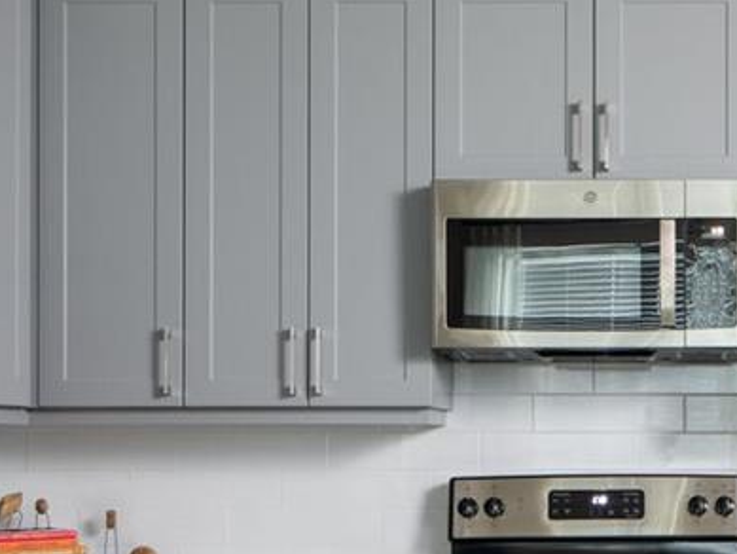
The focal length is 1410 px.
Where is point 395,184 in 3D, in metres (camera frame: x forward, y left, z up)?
(3.42, -0.07, 0.22)

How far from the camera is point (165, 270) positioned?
11.4 ft

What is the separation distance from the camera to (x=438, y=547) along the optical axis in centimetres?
365

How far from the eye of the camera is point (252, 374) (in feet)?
11.3

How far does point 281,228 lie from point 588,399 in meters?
0.90

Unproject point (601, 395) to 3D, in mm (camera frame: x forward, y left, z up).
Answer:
(3611, -603, -305)

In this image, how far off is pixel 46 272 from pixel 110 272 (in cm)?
16

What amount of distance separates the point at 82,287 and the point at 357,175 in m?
0.71

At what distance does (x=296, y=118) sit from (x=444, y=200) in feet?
1.41

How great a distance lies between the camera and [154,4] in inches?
139

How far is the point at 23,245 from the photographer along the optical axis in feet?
11.4

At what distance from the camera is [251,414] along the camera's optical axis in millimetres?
3476

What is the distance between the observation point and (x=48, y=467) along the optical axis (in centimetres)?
380

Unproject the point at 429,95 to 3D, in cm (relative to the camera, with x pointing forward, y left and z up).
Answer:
(342, -15, 43)

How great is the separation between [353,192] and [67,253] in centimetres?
70

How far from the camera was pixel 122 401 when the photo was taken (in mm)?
3467

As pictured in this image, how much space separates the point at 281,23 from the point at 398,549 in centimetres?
135

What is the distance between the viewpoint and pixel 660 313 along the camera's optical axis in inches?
126
